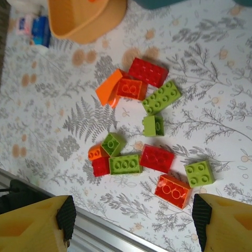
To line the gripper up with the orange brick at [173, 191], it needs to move sixty-one millimetres to the right.
